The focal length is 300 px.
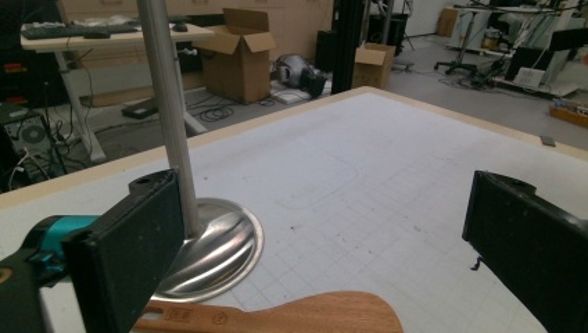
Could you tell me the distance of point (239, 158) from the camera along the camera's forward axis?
0.475 m

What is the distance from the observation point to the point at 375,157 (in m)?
0.492

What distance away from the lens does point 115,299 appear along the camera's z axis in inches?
2.48

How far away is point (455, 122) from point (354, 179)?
34.0cm

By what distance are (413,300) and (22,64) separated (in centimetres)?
282.3

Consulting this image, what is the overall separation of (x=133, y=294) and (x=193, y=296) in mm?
219

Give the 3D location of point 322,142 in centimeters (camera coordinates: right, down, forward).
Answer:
(4.9, -4.3, 53.1)

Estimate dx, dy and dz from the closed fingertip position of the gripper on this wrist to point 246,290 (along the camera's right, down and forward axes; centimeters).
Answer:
(-5.4, 10.6, 16.2)

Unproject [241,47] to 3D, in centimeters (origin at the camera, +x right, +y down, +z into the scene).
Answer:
(-38.9, -88.1, 223.0)

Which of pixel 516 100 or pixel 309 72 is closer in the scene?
pixel 309 72

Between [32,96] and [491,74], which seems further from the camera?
[491,74]

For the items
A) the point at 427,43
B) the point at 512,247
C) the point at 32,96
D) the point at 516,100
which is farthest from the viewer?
the point at 427,43

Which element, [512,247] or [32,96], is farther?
[32,96]

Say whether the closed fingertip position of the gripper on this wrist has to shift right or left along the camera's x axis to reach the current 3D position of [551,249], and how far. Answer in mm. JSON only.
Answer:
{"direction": "right", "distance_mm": 45}

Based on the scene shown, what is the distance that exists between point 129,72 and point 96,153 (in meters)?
0.540

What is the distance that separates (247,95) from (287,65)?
19.43 inches

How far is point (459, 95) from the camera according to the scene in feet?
9.639

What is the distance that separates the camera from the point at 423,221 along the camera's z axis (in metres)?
0.363

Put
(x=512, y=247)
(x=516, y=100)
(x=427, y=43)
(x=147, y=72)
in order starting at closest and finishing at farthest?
(x=512, y=247) < (x=147, y=72) < (x=516, y=100) < (x=427, y=43)

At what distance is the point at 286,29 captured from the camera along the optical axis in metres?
3.150

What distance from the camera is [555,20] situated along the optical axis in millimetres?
2932

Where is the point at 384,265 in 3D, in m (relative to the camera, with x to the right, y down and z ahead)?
(0.092, 0.100, 0.304)

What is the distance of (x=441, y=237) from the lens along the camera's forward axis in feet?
1.115

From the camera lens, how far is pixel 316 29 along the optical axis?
11.258ft

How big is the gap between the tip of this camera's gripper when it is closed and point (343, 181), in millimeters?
324

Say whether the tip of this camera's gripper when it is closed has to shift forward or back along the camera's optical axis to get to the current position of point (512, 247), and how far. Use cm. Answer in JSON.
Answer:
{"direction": "back", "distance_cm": 3.9}

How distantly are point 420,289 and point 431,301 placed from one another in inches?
0.57
